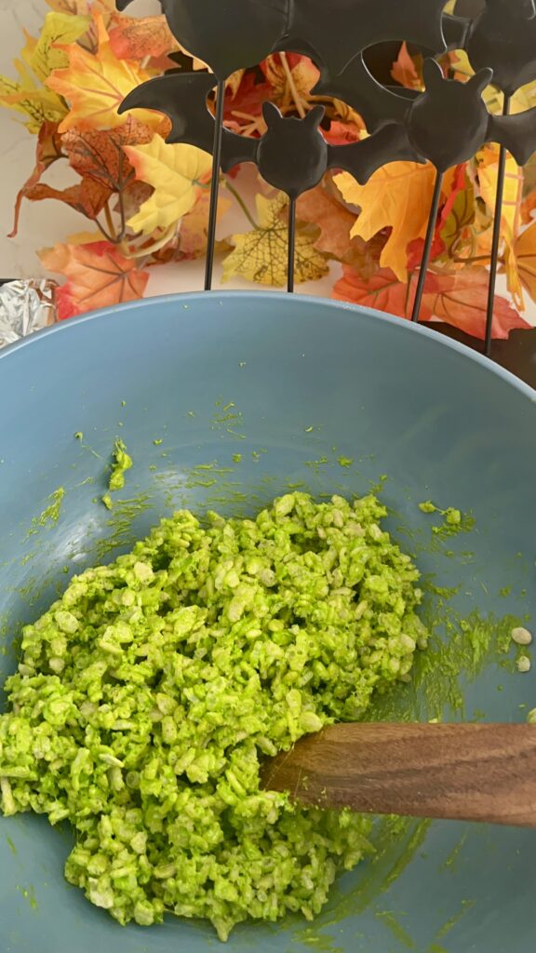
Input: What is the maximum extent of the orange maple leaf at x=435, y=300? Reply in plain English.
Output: I'd say 102 millimeters.
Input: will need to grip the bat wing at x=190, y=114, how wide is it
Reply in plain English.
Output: About 35 millimeters.
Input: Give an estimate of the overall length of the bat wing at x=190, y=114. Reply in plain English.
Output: Looks like 60 millimeters.
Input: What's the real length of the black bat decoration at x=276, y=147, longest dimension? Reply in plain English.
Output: That's around 131 millimeters.
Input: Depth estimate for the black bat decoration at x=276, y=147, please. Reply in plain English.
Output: I'd estimate 573 millimeters.
